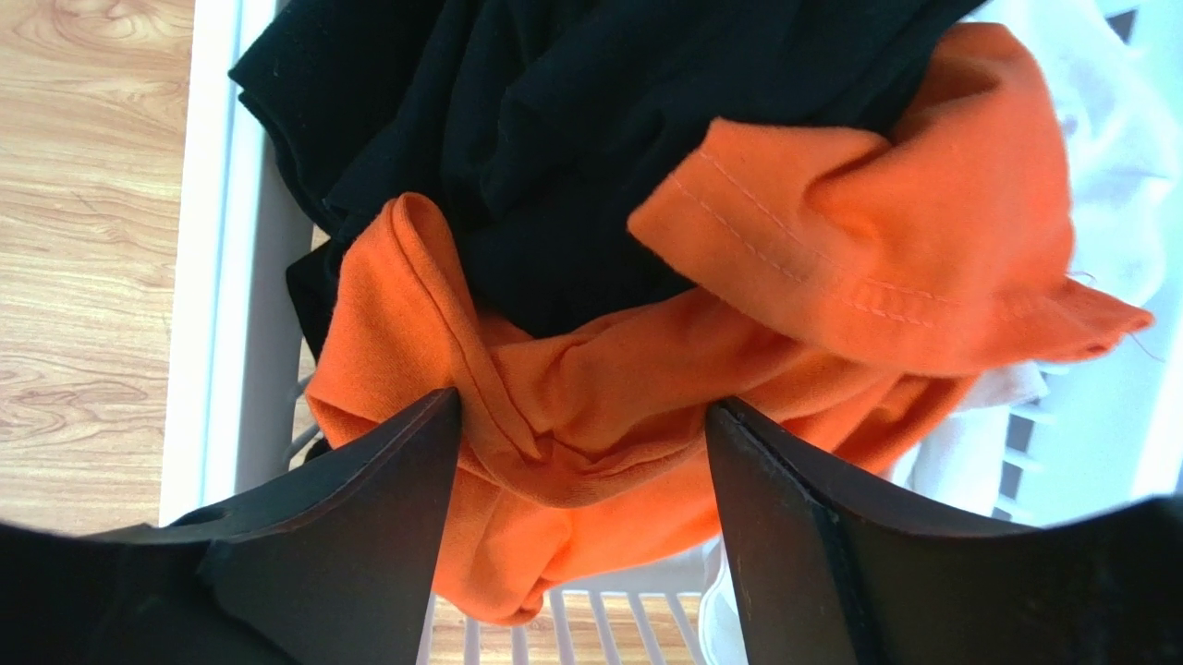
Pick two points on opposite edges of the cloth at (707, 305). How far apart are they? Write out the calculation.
True span: about 13.9 cm
Endpoints: (464, 408), (1063, 156)
Span in pixels = sqrt((1063 - 464)^2 + (408 - 156)^2) = 650 px
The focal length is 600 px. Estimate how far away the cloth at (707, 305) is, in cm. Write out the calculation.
Depth = focal length * true span / span in pixels = 600 * 13.9 / 650 = 12.8 cm
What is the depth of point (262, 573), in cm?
6.0
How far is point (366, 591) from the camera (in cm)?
8.7
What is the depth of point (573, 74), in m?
0.119
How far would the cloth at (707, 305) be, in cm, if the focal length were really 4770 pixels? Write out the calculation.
Depth = focal length * true span / span in pixels = 4770 * 13.9 / 650 = 102.0 cm
